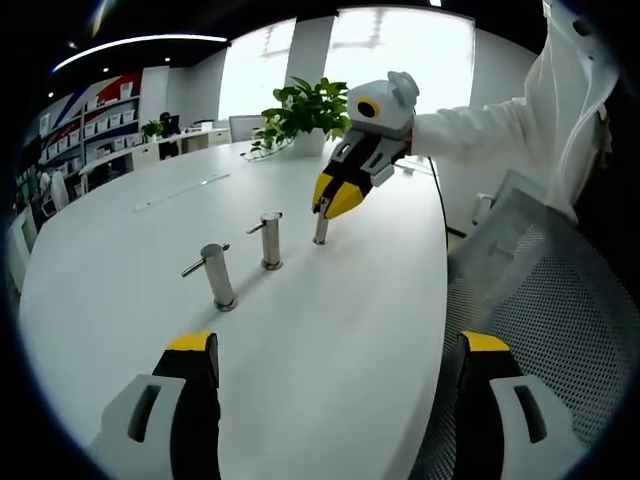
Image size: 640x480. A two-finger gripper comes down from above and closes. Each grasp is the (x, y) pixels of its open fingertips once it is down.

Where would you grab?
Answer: [[179, 298], [243, 264]]

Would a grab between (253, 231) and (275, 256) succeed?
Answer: Yes

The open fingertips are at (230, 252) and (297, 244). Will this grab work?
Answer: Yes

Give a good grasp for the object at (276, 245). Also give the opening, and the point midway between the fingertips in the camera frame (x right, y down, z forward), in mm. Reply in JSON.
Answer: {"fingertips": [[241, 256], [282, 232]], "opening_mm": 63, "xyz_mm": [-77, 0, 223]}

